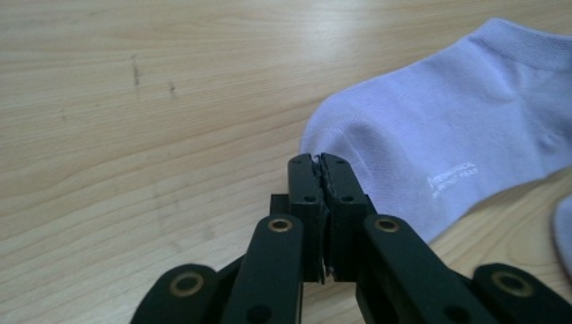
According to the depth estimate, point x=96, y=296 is 127 mm from the camera.
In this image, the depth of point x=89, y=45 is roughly 202 mm.
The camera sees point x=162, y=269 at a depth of 136 mm.
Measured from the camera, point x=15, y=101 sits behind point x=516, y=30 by 25 mm.
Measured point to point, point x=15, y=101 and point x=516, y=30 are 280 mm apart.
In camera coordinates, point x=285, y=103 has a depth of 195 mm.
